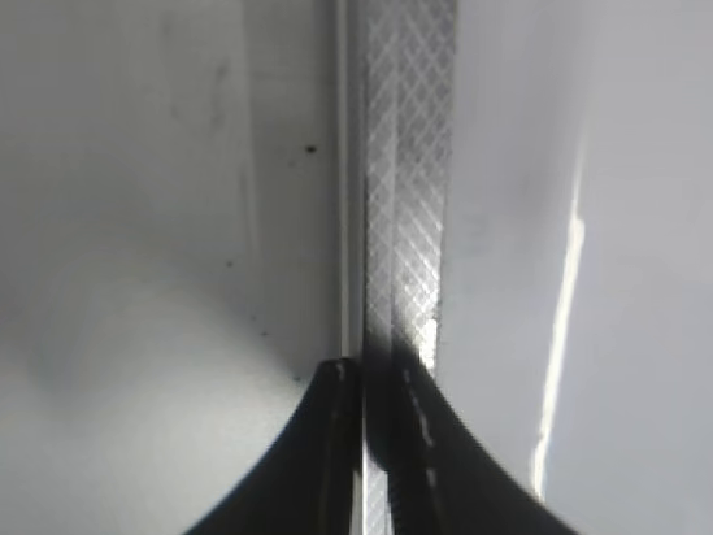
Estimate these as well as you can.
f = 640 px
Of the point at column 126, row 31 and the point at column 583, row 485, the one with the larger depth is the point at column 583, row 485.
The estimated depth of the point at column 207, row 42 from the camera is 10 centimetres.
The camera's distance to the point at column 177, row 40 comes out to 10 centimetres.
From the viewpoint of this photo, the point at column 664, row 185 is 14 centimetres away.
